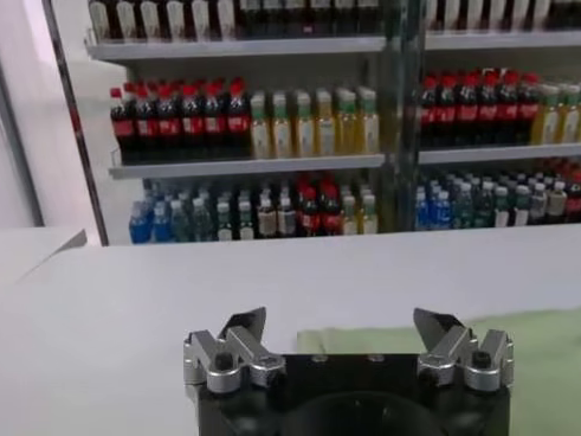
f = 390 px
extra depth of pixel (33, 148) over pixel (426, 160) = 0.73 m
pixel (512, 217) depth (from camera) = 1.38 m
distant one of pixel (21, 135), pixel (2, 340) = pixel (21, 135)
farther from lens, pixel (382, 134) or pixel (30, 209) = pixel (30, 209)
